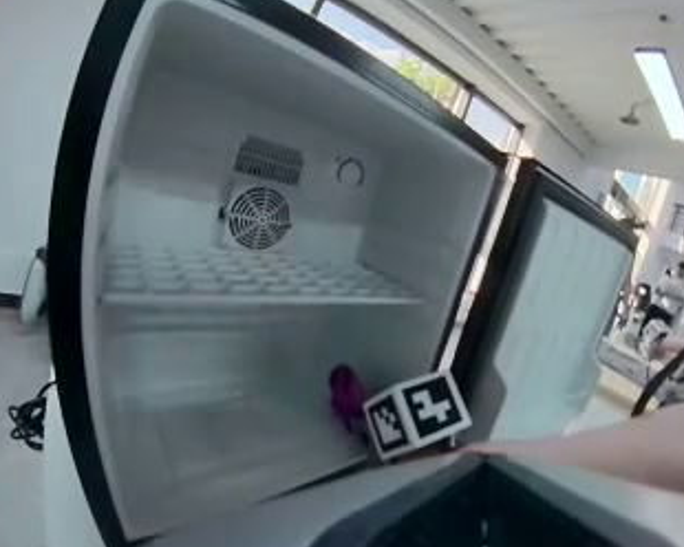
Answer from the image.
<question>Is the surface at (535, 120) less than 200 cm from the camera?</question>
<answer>No</answer>
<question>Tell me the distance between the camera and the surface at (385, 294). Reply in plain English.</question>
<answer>That's 38.9 cm.</answer>
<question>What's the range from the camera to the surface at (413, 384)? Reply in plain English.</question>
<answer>The camera is 31.2 cm from the surface at (413, 384).</answer>
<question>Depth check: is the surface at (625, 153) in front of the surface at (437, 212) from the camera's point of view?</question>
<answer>No</answer>
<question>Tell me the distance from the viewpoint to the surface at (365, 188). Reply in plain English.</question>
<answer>Close to 47.1 cm.</answer>
